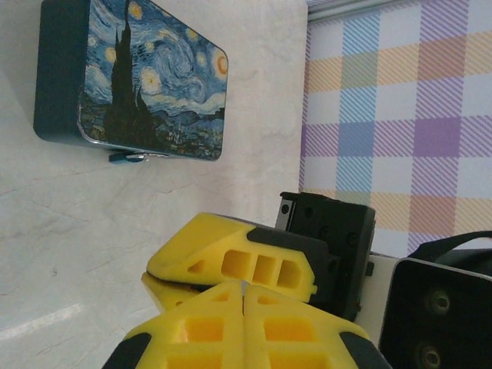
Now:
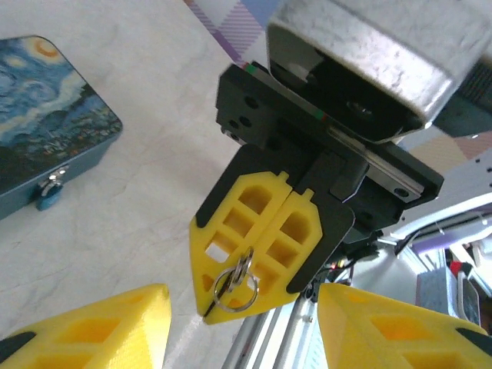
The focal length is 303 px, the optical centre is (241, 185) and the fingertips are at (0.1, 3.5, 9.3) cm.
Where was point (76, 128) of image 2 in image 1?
[195, 135]
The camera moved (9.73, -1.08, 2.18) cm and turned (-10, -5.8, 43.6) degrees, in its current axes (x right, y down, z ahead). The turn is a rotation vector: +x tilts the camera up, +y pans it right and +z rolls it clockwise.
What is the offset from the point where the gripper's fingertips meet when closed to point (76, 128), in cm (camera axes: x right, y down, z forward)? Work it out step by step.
Same point in image 1: (195, 135)
Lens distortion: small
Corrected for the turn = (195, 135) rotated by (10, 5.8, -43.6) degrees = (181, 121)
Parallax in x = 181 - 76 = 105 px
Pixels from centre = 181 - 241 = -60 px
Depth = (focal length × move right - pixels from centre × move ahead) / parallax = (303 × 9.73 - (-60) × 2.18) / 105 = (2948.19 - (-130.8)) / 105 = 3078.99 / 105 = 29.3 cm
Right of the camera ≈ -16.1 cm
Down from the camera ≈ -5.6 cm
From the fingertips = (right, down, depth) - fingertips = (-16.1, -5.6, 29.3) - (0.1, 3.5, 9.3) = (-16.2, -9.1, 20.0) cm
Between the fingers? no
